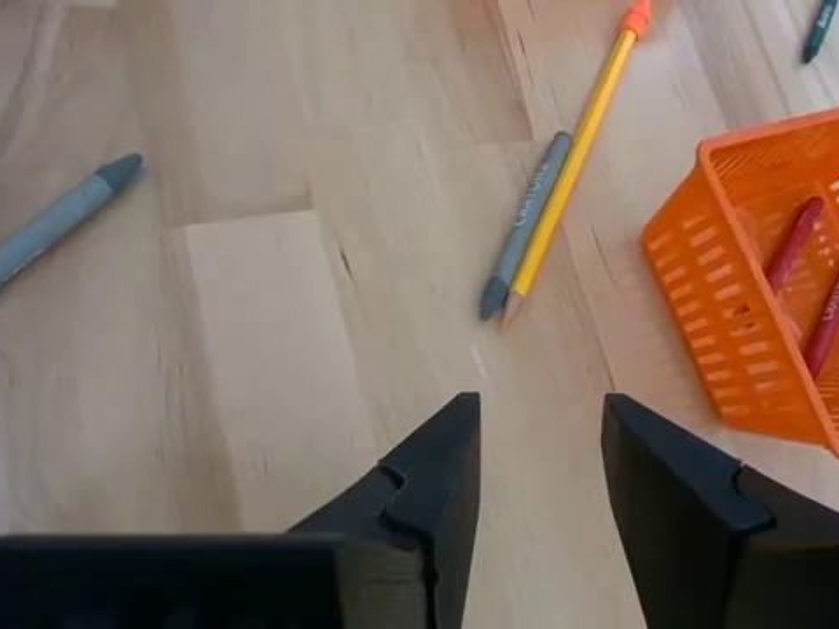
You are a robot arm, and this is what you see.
fingertips to the grey crayon located at x=35, y=236, forward component along the gripper's pointing direction only? Measure in metres. Roughly is fine. Answer in a sentence.
The grey crayon located at x=35, y=236 is 0.06 metres ahead.

Q: in the end effector's frame, how should the end effector translate to align with the grey crayon located at x=35, y=236? Measure in metres. Roughly is fine. Answer in a sentence.
Move 0.14 metres to the left and 0.02 metres up.

